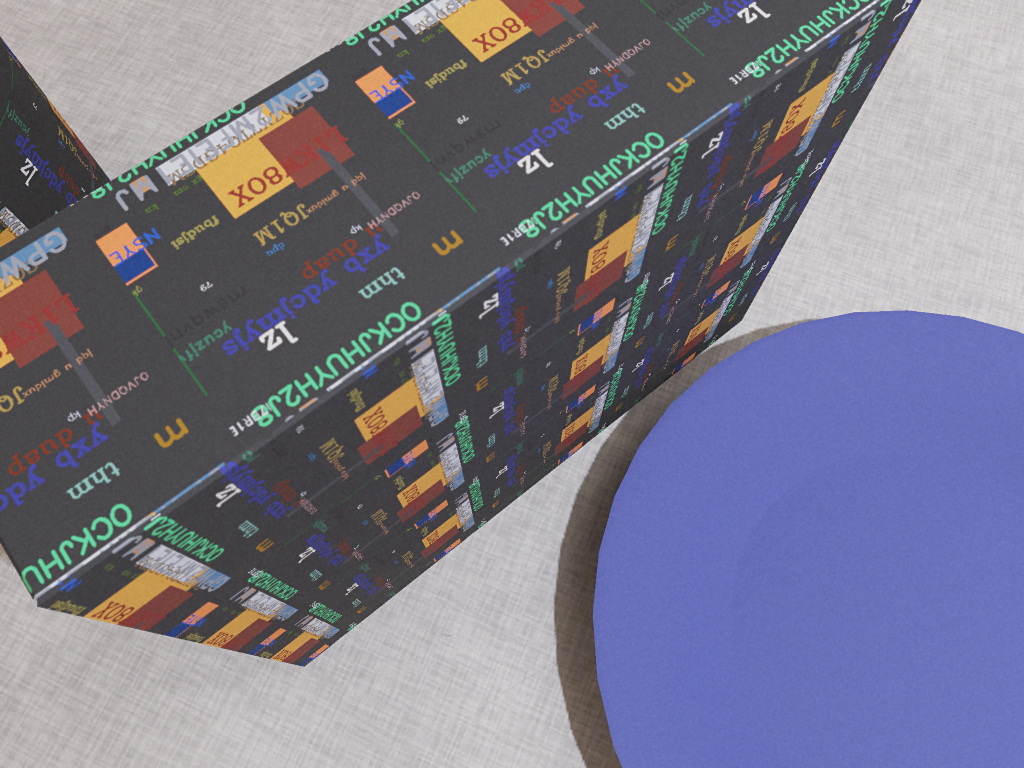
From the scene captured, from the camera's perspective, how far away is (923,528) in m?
0.289

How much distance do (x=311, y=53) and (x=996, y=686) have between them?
1.180 ft

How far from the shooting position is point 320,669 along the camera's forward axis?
27.7 centimetres

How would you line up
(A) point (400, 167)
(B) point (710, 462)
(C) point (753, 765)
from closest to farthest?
(A) point (400, 167)
(C) point (753, 765)
(B) point (710, 462)

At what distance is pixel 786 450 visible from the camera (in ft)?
0.968

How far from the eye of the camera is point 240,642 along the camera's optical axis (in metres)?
0.207

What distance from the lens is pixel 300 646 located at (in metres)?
0.252

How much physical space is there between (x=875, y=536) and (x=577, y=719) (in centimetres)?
11.9

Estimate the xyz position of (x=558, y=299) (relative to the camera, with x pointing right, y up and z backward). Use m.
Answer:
(0.009, 0.017, -0.170)

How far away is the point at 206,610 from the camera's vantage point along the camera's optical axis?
0.173 metres

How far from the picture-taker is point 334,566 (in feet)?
0.691

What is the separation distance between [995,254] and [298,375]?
303mm

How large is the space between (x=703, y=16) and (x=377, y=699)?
0.727 feet

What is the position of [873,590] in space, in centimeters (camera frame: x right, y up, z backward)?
(12.1, -6.9, -28.1)

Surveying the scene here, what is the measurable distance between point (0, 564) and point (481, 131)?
0.245 metres

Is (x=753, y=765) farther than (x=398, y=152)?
Yes

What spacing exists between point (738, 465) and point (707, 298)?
67 mm

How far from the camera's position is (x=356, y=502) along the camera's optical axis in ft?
0.603

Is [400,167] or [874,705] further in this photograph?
[874,705]

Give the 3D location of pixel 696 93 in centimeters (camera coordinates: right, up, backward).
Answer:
(3.4, 5.4, -15.6)

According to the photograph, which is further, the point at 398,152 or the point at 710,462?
the point at 710,462

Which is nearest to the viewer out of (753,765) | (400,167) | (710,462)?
(400,167)

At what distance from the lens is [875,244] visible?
13.16 inches
